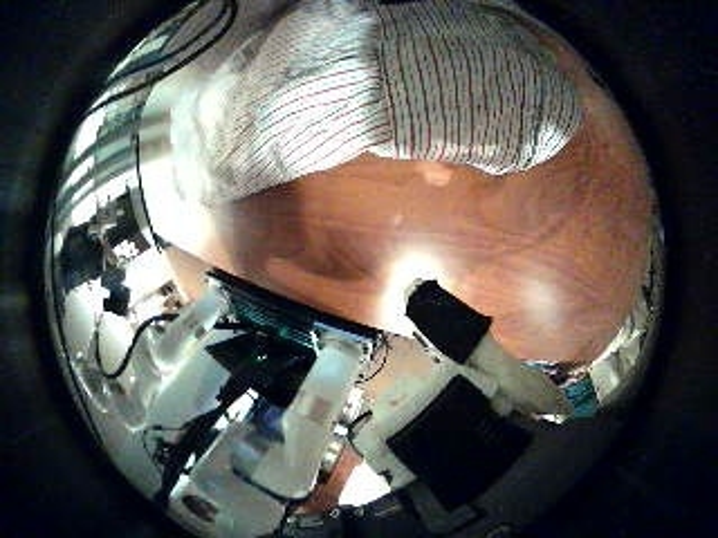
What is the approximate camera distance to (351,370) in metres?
0.31

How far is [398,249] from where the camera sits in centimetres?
14.0

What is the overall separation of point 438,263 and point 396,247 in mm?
38

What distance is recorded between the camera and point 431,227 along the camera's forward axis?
120mm

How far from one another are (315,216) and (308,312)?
0.27 meters

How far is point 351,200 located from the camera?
0.435 ft

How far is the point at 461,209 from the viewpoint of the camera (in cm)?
10.5

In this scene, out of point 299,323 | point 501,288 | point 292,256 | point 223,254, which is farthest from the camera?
point 299,323

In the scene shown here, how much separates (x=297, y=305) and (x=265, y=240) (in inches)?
8.74

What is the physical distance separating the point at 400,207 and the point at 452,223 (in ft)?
0.13

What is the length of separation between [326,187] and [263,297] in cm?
36.6

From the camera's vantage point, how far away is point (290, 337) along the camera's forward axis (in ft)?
1.43

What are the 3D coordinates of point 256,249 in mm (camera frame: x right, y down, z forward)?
(-129, -20, 209)

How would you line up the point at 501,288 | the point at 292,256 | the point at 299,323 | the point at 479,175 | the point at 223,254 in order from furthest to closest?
the point at 299,323
the point at 223,254
the point at 292,256
the point at 501,288
the point at 479,175

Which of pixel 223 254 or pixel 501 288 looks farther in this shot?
pixel 223 254

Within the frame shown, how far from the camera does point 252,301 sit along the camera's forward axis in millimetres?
415

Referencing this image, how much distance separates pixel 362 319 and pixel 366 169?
0.537ft

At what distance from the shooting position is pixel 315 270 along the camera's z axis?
7.38 inches

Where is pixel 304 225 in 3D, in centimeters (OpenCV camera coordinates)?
(-4.8, -3.9, 16.2)

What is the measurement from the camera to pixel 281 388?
370 mm

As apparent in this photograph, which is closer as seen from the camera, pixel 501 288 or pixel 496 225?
pixel 496 225

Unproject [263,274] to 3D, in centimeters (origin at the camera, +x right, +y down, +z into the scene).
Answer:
(-13.2, 1.5, 23.2)

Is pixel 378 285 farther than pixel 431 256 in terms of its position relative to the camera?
Yes
